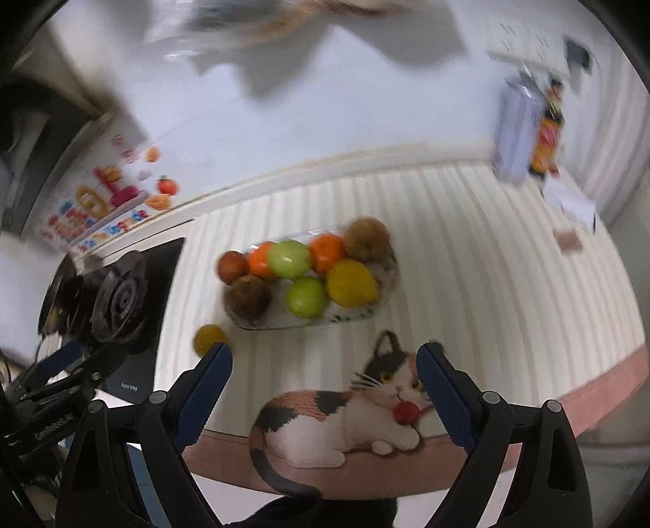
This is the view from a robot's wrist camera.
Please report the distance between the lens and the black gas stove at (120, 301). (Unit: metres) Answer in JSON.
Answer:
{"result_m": 0.488}
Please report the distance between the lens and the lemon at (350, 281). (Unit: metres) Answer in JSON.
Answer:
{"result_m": 0.311}
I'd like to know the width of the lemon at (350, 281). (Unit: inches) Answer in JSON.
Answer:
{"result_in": 2.4}
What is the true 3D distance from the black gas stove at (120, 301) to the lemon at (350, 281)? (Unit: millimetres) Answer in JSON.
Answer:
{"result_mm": 584}
